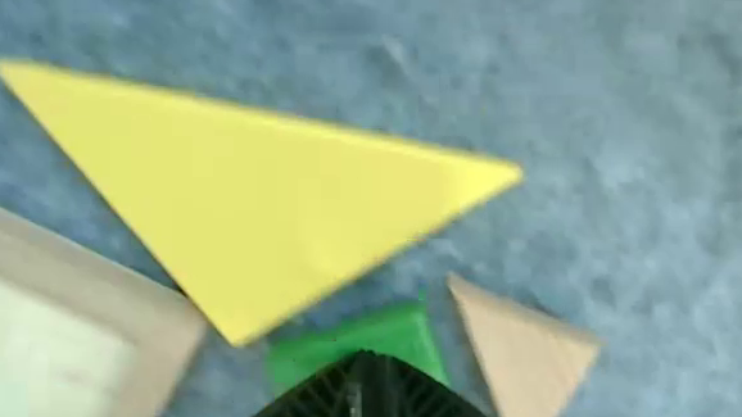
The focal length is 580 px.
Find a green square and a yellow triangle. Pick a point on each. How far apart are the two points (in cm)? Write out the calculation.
Green square: pixel (396, 330), depth ≈ 11.9 cm
Yellow triangle: pixel (265, 208), depth ≈ 11.0 cm
Difference across the image ≈ 3.5 cm
Depth difference = 11.9 - 11.0 = 0.9 cm
Total distance = √(difference across the image² + depth difference²) = √(3.5² + 0.9²) = 3.6 cm
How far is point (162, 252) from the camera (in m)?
0.113
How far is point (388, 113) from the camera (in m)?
0.112
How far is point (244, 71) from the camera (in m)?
0.110
